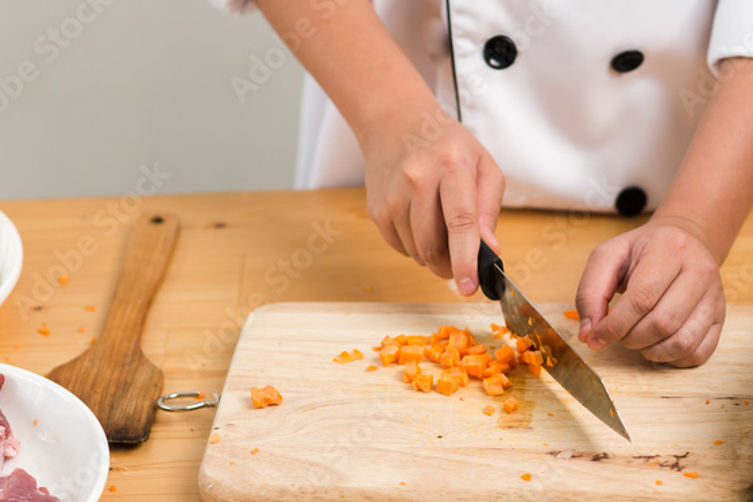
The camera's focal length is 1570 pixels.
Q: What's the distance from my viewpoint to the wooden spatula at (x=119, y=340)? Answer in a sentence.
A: The camera is 1.019 m from the wooden spatula at (x=119, y=340).
